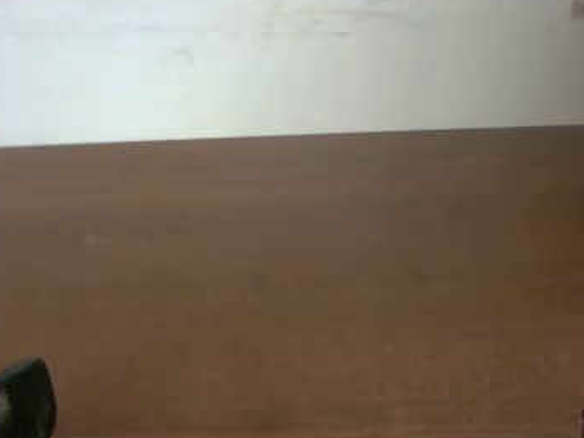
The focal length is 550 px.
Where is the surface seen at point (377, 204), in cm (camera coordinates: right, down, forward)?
(7.8, -1.3, 49.1)

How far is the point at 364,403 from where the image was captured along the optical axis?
306 millimetres

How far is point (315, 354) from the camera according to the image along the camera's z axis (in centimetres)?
34.1

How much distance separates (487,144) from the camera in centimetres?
59.6

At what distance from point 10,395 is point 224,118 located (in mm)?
553

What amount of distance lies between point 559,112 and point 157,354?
0.533 meters

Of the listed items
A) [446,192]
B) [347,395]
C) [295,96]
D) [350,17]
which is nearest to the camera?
[347,395]

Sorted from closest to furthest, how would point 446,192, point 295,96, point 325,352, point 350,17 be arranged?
point 325,352
point 446,192
point 350,17
point 295,96

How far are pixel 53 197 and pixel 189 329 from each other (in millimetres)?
243

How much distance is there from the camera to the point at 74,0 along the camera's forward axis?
1.801 feet

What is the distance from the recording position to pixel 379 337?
13.75 inches

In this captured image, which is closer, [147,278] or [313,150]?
[147,278]

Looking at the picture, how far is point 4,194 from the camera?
532 mm

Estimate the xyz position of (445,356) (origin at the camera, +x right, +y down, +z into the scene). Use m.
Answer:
(0.094, 0.084, 0.334)

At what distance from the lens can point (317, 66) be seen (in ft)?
1.936

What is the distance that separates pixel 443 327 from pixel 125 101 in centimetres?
42.6

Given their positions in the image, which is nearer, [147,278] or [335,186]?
[147,278]

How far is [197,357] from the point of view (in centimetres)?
34.3

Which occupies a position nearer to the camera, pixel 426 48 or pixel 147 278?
pixel 147 278

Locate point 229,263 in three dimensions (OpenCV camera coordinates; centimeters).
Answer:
(-4.7, 3.4, 42.4)

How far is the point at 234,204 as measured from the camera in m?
0.500

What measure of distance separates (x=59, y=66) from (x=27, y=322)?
31.7 cm

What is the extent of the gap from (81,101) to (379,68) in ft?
1.076
